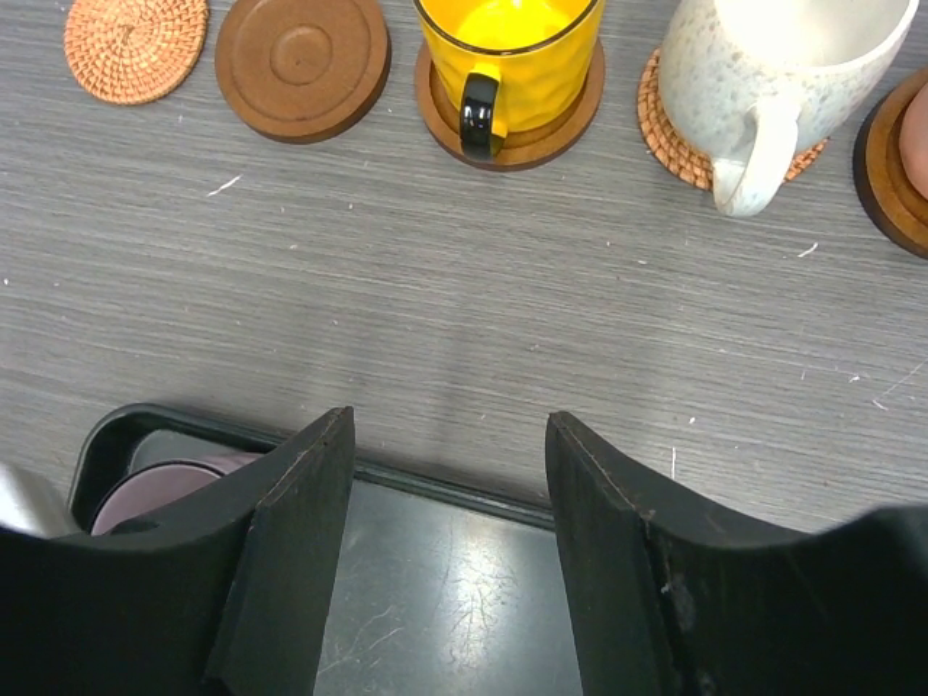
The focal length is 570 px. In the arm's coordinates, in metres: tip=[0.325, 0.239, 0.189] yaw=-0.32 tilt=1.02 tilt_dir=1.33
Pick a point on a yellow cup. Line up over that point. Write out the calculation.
Yellow cup: at (511, 58)
Spot straight below the gripper: (493, 428)
Error right in the picture ≈ 0.017 m
Error up in the picture ≈ 0.155 m
Picture right, in the arm's axes = (cos(yaw), sin(yaw)) = (cos(-0.32), sin(-0.32)) = (0.949, -0.315)
Picture up, in the arm's axes = (-sin(yaw), cos(yaw)) = (0.315, 0.949)
Move = error right * picture right + error up * picture up = 0.017 * (0.949, -0.315) + 0.155 * (0.315, 0.949) = (0.065, 0.142) m
Target = tip + move = (0.325, 0.239) + (0.065, 0.142) = (0.390, 0.381) m
Distance to move = sqrt(0.065^2 + 0.142^2) = 0.156 m
Lined up to begin with (within 0.02 m)? 0.156 >= 0.02, so no
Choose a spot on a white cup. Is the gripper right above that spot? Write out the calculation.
White cup: at (761, 79)
Spot straight below the gripper: (493, 428)
Error right in the picture ≈ 0.118 m
Error up in the picture ≈ 0.139 m
Picture right, in the arm's axes = (cos(yaw), sin(yaw)) = (cos(-0.32), sin(-0.32)) = (0.949, -0.315)
Picture up, in the arm's axes = (-sin(yaw), cos(yaw)) = (0.315, 0.949)
Move = error right * picture right + error up * picture up = 0.118 * (0.949, -0.315) + 0.139 * (0.315, 0.949) = (0.156, 0.095) m
Target = tip + move = (0.325, 0.239) + (0.156, 0.095) = (0.481, 0.334) m
Distance to move = sqrt(0.156^2 + 0.095^2) = 0.183 m
Lined up (within 0.02 m)? 0.183 >= 0.02, so no
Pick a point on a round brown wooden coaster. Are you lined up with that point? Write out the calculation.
Round brown wooden coaster: at (300, 64)
Spot straight below the gripper: (493, 428)
Error right in the picture ≈ -0.113 m
Error up in the picture ≈ 0.222 m
Picture right, in the arm's axes = (cos(yaw), sin(yaw)) = (cos(-0.32), sin(-0.32)) = (0.949, -0.315)
Picture up, in the arm's axes = (-sin(yaw), cos(yaw)) = (0.315, 0.949)
Move = error right * picture right + error up * picture up = -0.113 * (0.949, -0.315) + 0.222 * (0.315, 0.949) = (-0.037, 0.246) m
Target = tip + move = (0.325, 0.239) + (-0.037, 0.246) = (0.288, 0.485) m
Distance to move = sqrt((-0.037)^2 + 0.246^2) = 0.249 m
Lined up (within 0.02 m)? 0.249 >= 0.02, so no
